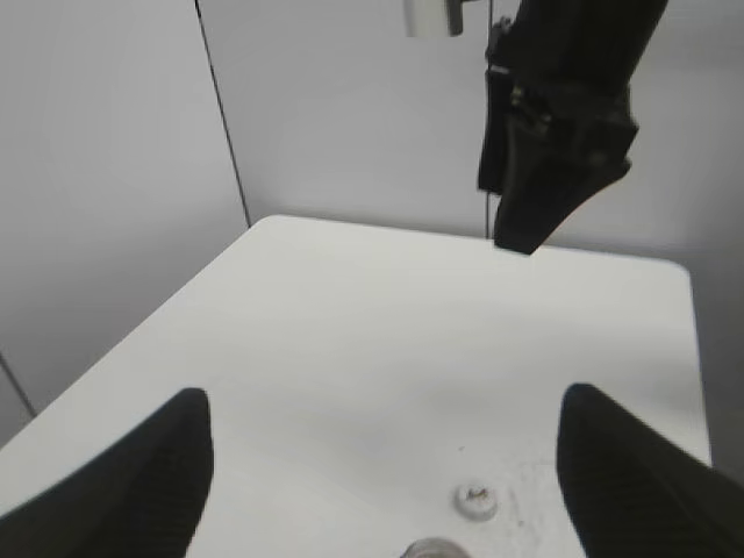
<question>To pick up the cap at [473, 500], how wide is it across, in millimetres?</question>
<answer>I'd say 33 mm.</answer>
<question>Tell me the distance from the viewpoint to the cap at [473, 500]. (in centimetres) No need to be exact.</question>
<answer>44 cm, roughly.</answer>
